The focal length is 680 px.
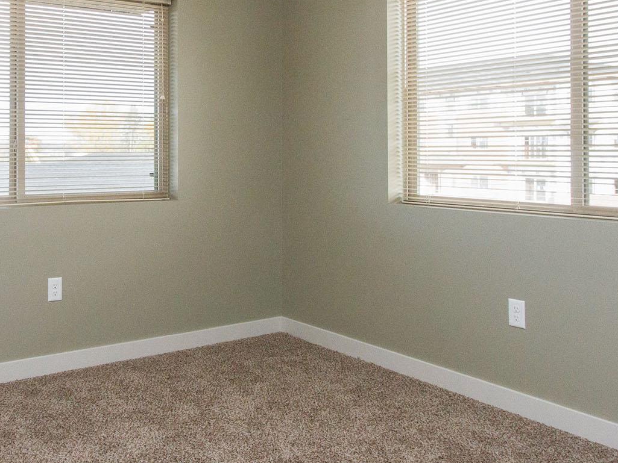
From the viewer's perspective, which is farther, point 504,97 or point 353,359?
point 353,359

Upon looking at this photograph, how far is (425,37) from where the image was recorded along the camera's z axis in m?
3.42

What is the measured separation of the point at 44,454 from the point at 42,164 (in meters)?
1.45

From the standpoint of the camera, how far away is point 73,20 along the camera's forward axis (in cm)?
323

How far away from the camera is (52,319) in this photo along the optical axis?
128 inches

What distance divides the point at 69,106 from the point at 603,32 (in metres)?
2.39

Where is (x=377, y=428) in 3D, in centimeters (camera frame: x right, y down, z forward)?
(24, 75, 286)

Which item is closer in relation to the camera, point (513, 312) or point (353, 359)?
point (513, 312)

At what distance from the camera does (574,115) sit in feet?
9.63

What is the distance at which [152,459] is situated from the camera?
2.43 m

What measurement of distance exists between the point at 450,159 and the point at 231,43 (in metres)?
1.40

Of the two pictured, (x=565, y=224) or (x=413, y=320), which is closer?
(x=565, y=224)

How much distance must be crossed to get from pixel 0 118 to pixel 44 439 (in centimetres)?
150

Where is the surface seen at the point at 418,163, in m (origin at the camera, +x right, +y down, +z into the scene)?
(0.52, -0.35, 3.53)

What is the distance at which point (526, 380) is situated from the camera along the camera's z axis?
10.2 feet

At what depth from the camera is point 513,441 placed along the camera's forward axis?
284cm

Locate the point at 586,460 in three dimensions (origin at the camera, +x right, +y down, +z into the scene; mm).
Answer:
(933, 780, 2709)

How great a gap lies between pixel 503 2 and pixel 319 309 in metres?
1.88

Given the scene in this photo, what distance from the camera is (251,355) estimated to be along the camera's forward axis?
3.72 metres

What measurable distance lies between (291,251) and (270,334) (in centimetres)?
51

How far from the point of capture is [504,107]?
317 centimetres
